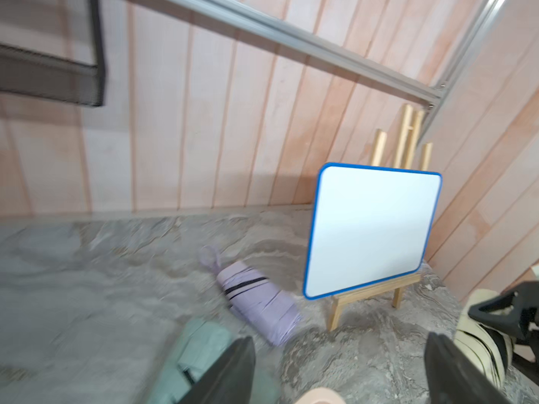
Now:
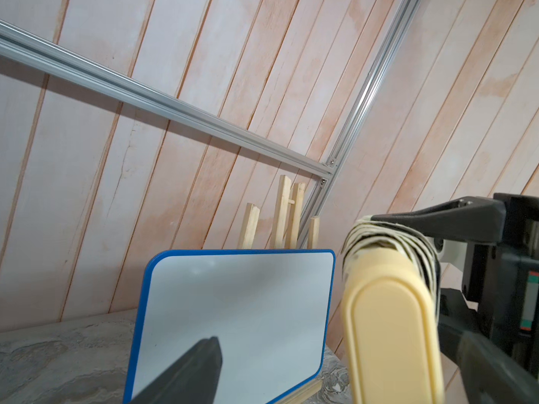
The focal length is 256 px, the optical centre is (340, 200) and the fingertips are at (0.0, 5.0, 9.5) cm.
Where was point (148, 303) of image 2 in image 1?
[319, 198]
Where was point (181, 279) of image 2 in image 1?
[339, 184]
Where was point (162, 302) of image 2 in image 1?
[327, 199]
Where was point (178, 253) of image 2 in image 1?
[337, 164]
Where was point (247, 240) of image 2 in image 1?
[375, 160]
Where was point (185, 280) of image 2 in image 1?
[342, 185]
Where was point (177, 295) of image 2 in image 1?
[336, 195]
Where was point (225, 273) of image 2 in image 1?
[366, 184]
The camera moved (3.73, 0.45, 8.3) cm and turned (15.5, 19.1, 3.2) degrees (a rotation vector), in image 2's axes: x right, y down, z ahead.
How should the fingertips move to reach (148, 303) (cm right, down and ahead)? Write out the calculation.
Match in image 1: (319, 198)
Lens distortion: small
Without the rotation = (319, 198) rotated by (-15.5, -19.1, -3.2) degrees = (226, 277)
Shift in x = 226 - 148 = 78 px
Pixels from centre = 226 - 340 = -114 px
Depth = (focal length * move right - pixels from centre * move ahead) / shift = (256 * 3.73 - (-114) * 8.3) / 78 = (954.88 - (-946.2)) / 78 = 1901.08 / 78 = 24.4 cm
Right of the camera ≈ -18.3 cm
Down from the camera ≈ 9.2 cm
From the fingertips = (right, down, depth) - fingertips = (-18.3, 9.2, 24.4) - (0.0, 5.0, 9.5) = (-18.3, 4.2, 14.9) cm
Between the fingers? no
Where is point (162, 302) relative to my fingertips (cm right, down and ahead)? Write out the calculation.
Match in image 1: (327, 199)
Lens distortion: small
Without the rotation = (327, 199) rotated by (-15.5, -19.1, -3.2) degrees = (236, 277)
Shift in x = 236 - 162 = 74 px
Pixels from centre = 236 - 340 = -104 px
Depth = (focal length * move right - pixels from centre * move ahead) / shift = (256 * 3.73 - (-104) * 8.3) / 74 = (954.88 - (-863.2)) / 74 = 1818.08 / 74 = 24.6 cm
Right of the camera ≈ -17.1 cm
Down from the camera ≈ 9.2 cm
From the fingertips = (right, down, depth) - fingertips = (-17.1, 9.2, 24.6) - (0.0, 5.0, 9.5) = (-17.1, 4.2, 15.1) cm
Between the fingers? no
